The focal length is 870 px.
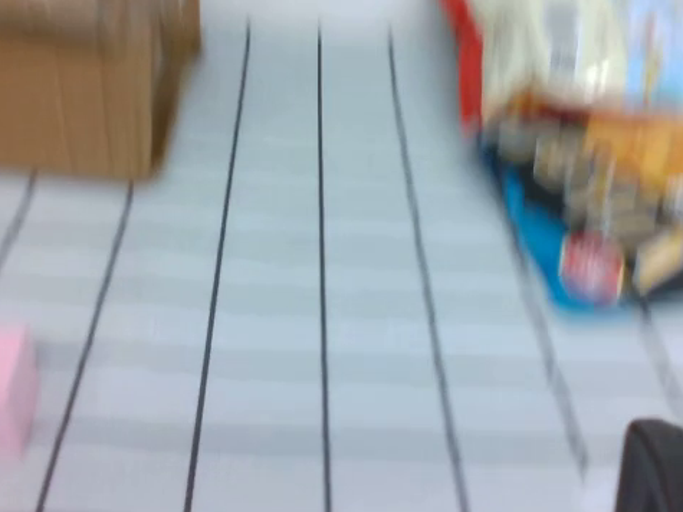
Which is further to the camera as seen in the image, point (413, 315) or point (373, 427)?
point (413, 315)

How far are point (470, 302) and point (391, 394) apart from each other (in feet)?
0.241

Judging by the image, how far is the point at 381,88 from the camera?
1.843ft

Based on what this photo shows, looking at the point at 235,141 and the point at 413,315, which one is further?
the point at 235,141

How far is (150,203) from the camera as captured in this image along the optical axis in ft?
1.451

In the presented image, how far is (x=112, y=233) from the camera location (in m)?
0.420

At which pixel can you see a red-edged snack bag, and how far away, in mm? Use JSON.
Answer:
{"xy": [535, 36], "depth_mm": 490}

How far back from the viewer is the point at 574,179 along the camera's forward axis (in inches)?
17.94

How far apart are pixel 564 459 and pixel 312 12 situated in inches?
14.89

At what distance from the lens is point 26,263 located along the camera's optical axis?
1.304 ft

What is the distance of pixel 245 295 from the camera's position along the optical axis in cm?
39.8

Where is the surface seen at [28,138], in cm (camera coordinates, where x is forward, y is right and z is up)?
(42.7, -15.3, 5.7)

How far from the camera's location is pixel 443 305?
41.0 centimetres

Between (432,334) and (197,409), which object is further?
(432,334)

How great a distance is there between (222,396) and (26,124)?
172 mm

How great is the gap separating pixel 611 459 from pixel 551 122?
210 mm

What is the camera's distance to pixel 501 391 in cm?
37.3

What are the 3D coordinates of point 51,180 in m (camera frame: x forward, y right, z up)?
(0.446, -0.148, 0.039)
